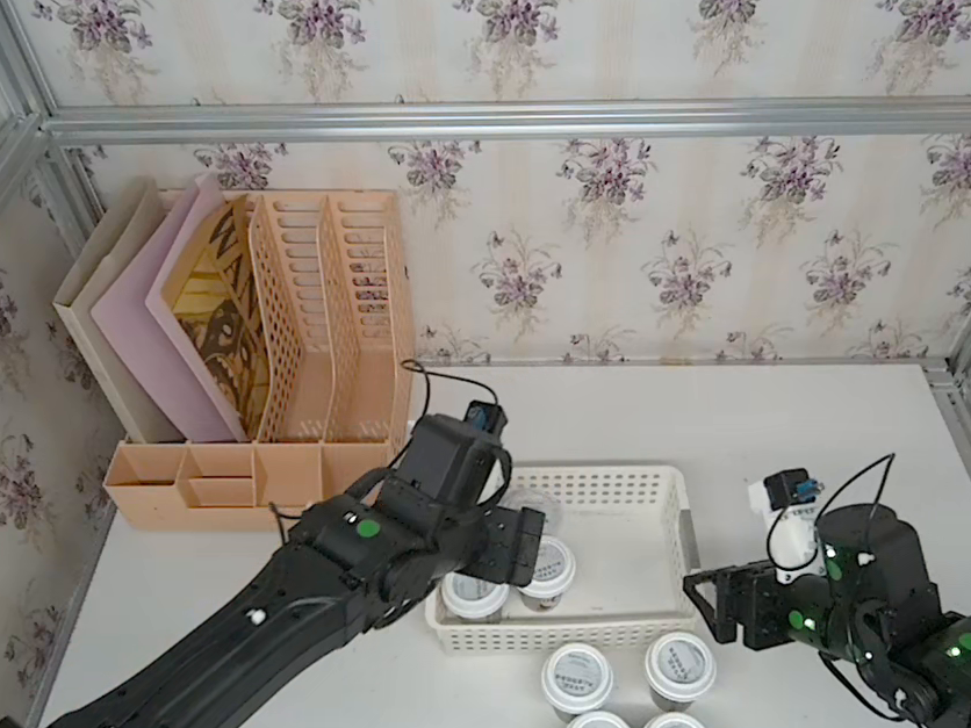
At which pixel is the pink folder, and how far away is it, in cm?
(166, 365), 93.5 cm
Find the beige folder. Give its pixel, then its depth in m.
(132, 402), 0.963 m
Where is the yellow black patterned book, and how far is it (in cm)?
(235, 358), 103.3 cm
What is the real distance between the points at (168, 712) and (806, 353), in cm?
105.7
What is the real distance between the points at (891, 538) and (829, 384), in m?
0.684
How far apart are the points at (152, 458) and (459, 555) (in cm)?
53.5
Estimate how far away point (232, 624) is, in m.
0.492
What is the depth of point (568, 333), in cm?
124.5
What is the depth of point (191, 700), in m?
0.457
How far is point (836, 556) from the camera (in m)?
0.617
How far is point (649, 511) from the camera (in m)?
1.058
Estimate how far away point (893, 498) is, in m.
1.084
